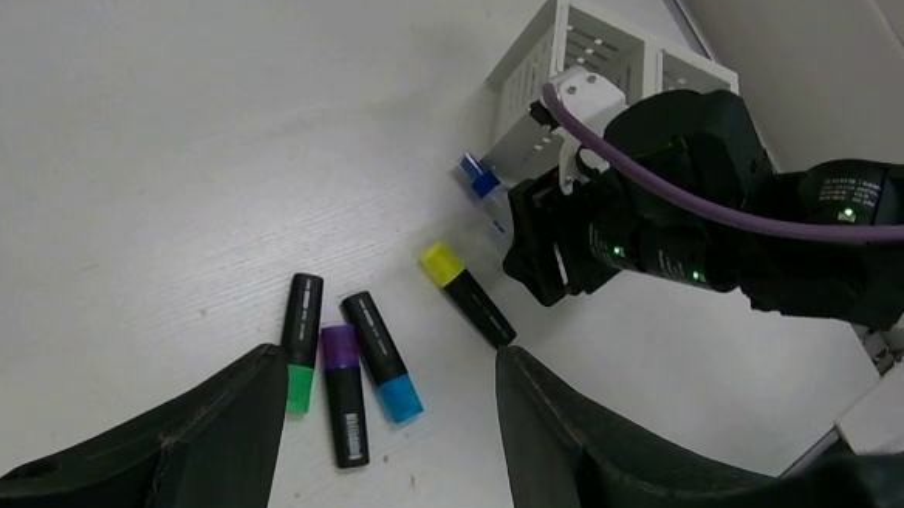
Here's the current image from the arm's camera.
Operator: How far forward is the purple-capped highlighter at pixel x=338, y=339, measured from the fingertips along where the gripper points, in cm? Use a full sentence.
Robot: Along the gripper's pointing direction, the purple-capped highlighter at pixel x=338, y=339 lies ahead of the fingertips by 17.4 centimeters.
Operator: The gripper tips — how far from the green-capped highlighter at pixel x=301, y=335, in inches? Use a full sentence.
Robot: The green-capped highlighter at pixel x=301, y=335 lies roughly 11.9 inches from the fingertips.
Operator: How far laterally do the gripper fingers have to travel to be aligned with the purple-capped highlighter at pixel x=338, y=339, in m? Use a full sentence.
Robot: Taken left-right from the claw, the purple-capped highlighter at pixel x=338, y=339 is located 0.049 meters left.
